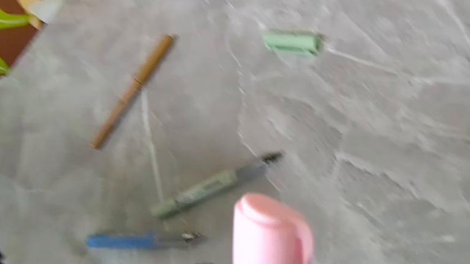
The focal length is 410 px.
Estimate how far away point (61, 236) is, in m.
0.399
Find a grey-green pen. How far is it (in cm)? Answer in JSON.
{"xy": [213, 186], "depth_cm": 33.5}
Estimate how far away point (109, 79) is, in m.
0.489
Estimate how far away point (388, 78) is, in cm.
31.6
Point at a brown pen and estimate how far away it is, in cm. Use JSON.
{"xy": [133, 90], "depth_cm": 44.5}
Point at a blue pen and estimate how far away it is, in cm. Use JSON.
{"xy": [140, 241], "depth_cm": 34.1}
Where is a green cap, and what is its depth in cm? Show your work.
Pixel: (291, 42)
Opposite edges: (263, 41), (324, 45)
Span in the image = √((324 − 263)² + (45 − 41)²) = 61 px
Physical span ≈ 5.8 cm
Distance from the camera = focal length × physical span ÷ span in the image = 410 × 5.8 ÷ 61 = 39.0 cm
